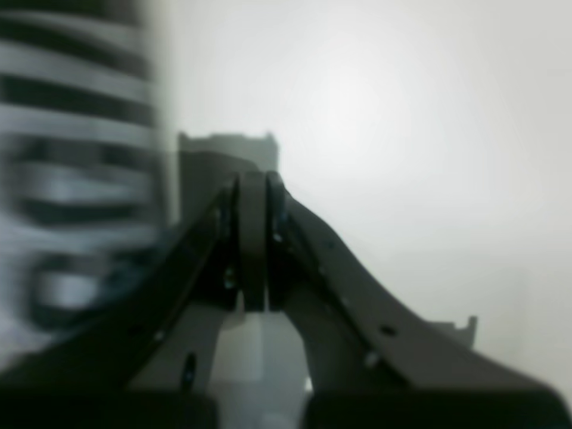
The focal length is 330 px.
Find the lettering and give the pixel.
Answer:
(67, 179)

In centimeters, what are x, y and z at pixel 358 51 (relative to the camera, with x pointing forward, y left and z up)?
(10.0, -2.2, 5.0)

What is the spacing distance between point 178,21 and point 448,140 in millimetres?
93

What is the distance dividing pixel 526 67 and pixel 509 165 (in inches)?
1.17

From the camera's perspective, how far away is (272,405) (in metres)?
0.14

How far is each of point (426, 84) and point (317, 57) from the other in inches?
1.36

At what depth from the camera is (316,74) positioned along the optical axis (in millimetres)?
102

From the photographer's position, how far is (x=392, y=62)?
0.10 metres

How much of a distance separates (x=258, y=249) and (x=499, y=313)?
9.6cm

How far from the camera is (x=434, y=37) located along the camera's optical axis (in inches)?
3.88

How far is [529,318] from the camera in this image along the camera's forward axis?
0.400 ft

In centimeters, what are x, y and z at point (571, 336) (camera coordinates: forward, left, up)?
(12.4, -10.7, -4.6)

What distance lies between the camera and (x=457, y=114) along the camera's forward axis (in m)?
0.10

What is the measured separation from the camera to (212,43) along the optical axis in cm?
10.1

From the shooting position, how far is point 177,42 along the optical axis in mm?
101
